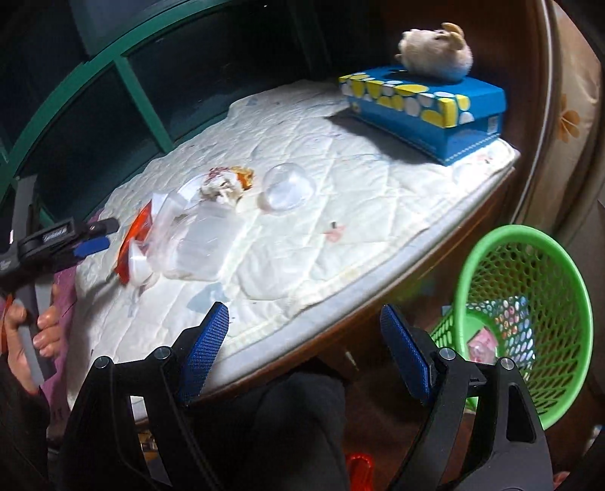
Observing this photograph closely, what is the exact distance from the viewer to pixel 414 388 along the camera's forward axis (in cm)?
6.6

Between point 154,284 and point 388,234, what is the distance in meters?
0.29

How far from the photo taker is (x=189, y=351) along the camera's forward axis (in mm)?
74

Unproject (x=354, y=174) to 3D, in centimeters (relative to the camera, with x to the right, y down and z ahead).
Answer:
(6.1, -8.5, 27.3)

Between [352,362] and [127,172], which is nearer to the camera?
[352,362]

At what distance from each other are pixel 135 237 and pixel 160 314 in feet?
0.37

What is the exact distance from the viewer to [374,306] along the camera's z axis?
200 millimetres

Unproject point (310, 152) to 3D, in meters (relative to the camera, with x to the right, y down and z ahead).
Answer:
(0.009, -0.141, 0.339)

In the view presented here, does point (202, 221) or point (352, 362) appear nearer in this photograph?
point (202, 221)

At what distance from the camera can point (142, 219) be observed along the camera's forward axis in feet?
0.86

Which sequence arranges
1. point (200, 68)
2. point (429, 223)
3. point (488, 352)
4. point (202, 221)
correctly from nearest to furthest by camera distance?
point (429, 223) < point (202, 221) < point (488, 352) < point (200, 68)

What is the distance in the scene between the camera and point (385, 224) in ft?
0.69

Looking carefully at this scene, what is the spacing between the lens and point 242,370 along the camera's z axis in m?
0.17

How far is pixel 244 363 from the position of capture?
0.570ft

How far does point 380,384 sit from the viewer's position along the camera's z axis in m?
0.58

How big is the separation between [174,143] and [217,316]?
2.568 ft

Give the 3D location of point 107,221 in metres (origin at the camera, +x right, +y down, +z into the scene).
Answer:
(-0.222, -0.025, 0.192)

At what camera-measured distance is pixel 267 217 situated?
27.0 centimetres

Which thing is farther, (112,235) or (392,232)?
(112,235)

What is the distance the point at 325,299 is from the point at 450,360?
0.13 metres

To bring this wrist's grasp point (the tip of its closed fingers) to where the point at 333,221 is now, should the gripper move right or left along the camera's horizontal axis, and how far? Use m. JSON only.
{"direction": "right", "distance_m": 0.029}

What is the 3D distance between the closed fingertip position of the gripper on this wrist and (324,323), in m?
0.06

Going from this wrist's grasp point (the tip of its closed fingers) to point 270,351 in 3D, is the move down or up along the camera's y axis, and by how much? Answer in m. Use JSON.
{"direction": "down", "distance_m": 0.052}

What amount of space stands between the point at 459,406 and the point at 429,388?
0.049 feet

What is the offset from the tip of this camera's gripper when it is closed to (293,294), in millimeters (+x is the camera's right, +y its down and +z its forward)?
(-10, 5, 63)

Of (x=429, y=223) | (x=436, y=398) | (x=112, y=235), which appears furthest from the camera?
(x=112, y=235)

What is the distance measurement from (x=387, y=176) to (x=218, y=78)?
0.70 meters
